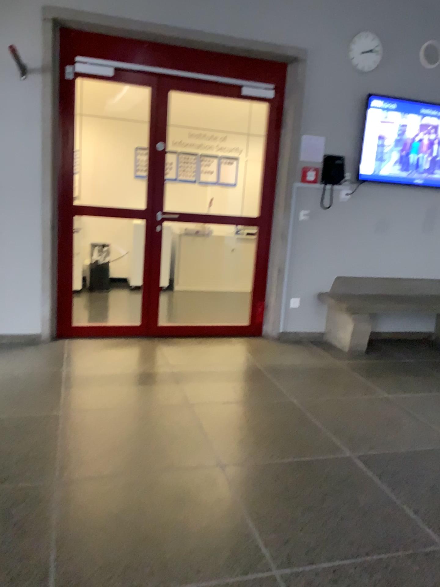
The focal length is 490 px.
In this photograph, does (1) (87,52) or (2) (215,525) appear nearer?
(2) (215,525)

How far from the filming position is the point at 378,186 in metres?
4.44

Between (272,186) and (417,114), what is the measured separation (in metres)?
1.47

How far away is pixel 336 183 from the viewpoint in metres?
4.31

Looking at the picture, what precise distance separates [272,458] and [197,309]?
2477 mm

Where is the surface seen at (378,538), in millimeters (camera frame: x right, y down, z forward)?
(599, 948, 1827)

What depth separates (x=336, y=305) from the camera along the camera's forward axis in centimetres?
430

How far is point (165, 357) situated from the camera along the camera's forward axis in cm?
367

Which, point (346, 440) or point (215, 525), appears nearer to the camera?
point (215, 525)

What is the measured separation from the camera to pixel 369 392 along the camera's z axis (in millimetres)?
3287

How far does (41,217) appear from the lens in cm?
371

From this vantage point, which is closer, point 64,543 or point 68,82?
point 64,543

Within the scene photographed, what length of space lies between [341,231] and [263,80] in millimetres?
1489

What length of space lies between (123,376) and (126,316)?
1.13 metres

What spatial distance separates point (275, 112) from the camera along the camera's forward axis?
4.13 m

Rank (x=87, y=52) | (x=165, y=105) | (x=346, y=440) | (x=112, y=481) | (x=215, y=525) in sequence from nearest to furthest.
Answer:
(x=215, y=525) → (x=112, y=481) → (x=346, y=440) → (x=87, y=52) → (x=165, y=105)

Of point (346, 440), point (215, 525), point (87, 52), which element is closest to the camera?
point (215, 525)

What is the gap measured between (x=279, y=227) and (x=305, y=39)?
5.11ft

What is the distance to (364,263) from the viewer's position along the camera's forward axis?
4.59 m

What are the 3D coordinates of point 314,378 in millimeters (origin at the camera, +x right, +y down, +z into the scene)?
(680, 655, 3480)

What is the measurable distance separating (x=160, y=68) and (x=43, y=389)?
2.57m

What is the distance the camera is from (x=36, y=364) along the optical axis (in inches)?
131

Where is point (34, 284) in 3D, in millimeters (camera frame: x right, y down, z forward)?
(-1445, -21, 3793)
